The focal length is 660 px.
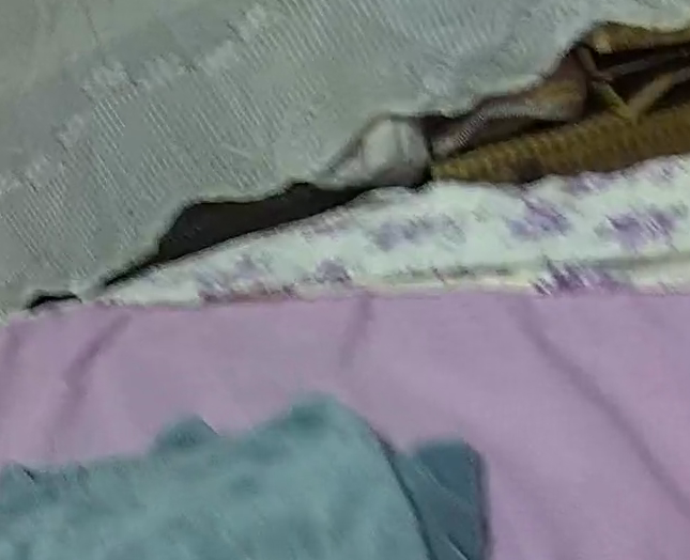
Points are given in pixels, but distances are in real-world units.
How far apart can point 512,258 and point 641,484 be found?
0.190 m

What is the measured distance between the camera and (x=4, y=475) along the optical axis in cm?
35.4

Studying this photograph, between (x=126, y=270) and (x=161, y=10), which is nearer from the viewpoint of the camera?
(x=161, y=10)

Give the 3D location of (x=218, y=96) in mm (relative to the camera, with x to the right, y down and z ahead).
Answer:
(-114, -180, 619)

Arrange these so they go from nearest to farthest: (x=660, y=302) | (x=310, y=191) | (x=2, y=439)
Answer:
(x=660, y=302) < (x=2, y=439) < (x=310, y=191)

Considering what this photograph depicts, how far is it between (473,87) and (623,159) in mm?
147

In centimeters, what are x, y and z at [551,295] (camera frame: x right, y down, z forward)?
(12.3, 0.5, 38.1)

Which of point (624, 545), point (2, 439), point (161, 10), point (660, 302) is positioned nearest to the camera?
point (624, 545)

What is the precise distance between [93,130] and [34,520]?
1.476 feet

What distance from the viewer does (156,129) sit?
638mm

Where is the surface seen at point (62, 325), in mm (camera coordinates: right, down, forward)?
(-263, 38, 580)

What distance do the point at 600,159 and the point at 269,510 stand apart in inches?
17.57

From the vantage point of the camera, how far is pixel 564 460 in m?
0.282

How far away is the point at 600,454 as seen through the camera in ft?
0.911

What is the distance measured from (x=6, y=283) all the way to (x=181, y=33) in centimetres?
36.8

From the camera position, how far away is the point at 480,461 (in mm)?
299

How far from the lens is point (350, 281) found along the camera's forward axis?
1.535ft

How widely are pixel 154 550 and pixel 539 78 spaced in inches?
19.44

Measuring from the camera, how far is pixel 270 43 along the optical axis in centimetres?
58.9

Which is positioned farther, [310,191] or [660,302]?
[310,191]

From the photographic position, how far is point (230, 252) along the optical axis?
0.609 metres

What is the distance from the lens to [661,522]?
0.234 meters
